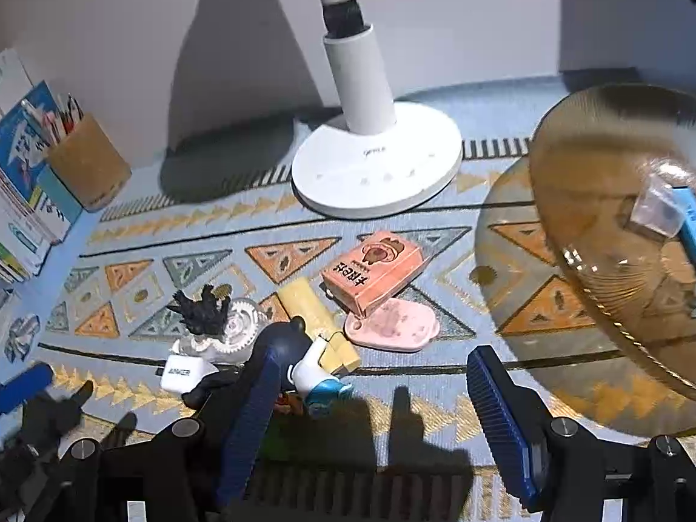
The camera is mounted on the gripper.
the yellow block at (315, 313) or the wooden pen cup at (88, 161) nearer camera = yellow block
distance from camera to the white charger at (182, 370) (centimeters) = 21
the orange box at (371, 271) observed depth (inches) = 9
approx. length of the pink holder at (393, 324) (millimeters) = 59
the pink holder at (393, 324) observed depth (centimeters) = 22
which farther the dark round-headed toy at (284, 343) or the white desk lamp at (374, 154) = white desk lamp
